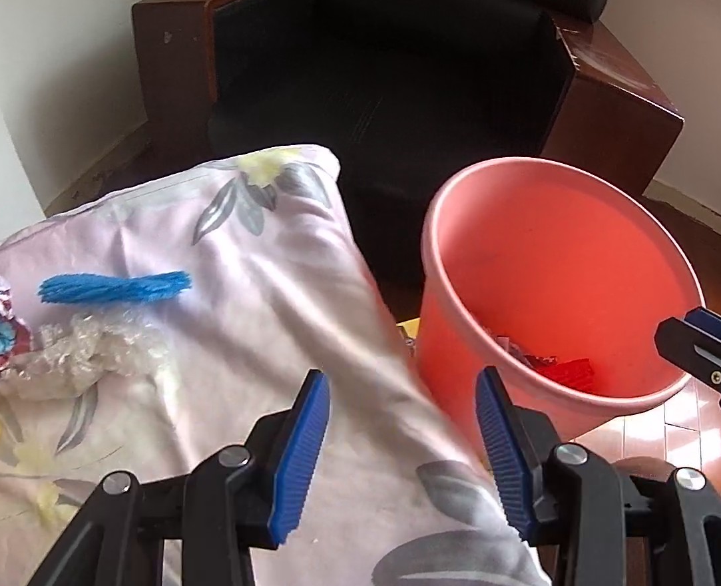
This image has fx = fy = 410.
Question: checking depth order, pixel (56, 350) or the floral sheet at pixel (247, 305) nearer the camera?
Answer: Pixel (56, 350)

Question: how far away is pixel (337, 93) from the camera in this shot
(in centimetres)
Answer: Roughly 67.1 cm

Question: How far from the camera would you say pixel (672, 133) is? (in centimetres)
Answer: Roughly 40.9 cm

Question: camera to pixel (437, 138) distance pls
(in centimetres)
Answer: Roughly 61.2 cm

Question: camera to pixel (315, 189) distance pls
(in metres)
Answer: Roughly 0.302 m

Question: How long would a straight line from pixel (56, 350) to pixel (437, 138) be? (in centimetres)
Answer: Roughly 59.0 cm

